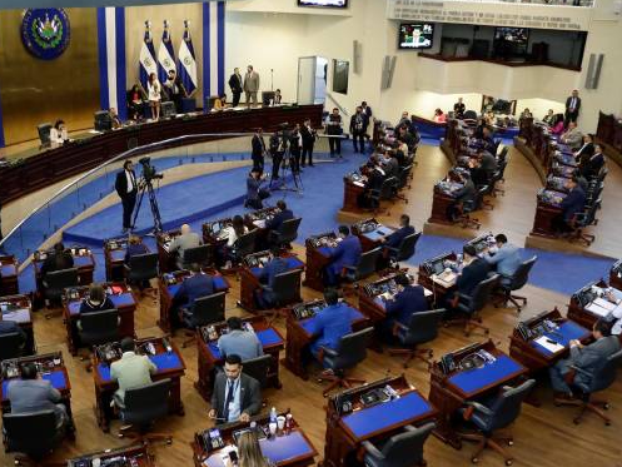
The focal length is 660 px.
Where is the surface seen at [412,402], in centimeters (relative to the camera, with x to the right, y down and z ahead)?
(102, 170, 673)

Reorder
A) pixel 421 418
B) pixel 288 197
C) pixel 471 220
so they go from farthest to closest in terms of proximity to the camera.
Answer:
pixel 288 197
pixel 471 220
pixel 421 418

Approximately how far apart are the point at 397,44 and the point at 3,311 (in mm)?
17224

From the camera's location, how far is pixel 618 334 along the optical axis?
8.47m

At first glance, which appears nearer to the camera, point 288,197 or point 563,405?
point 563,405

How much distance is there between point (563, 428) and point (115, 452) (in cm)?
496

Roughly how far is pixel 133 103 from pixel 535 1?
41.0 ft

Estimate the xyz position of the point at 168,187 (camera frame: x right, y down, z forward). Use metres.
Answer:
(-3.61, -1.17, 16.59)

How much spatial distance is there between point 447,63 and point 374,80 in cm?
261

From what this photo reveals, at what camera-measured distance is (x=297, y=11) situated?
22.0 metres

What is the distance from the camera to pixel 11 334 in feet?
24.9

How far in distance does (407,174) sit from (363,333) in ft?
28.6

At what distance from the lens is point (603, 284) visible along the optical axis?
31.2ft

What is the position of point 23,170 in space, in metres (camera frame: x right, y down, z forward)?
(-6.16, -1.34, 13.89)

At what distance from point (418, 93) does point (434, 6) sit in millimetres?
3832

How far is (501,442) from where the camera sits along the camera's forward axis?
24.0 feet

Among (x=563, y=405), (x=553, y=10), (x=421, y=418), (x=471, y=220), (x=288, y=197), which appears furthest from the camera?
(x=553, y=10)

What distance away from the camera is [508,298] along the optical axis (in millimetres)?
10545

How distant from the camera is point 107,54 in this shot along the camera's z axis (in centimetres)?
1894

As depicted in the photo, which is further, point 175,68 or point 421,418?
point 175,68

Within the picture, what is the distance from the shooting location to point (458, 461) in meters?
7.02

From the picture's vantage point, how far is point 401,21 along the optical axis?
22.1 m

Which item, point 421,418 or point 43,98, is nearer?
point 421,418
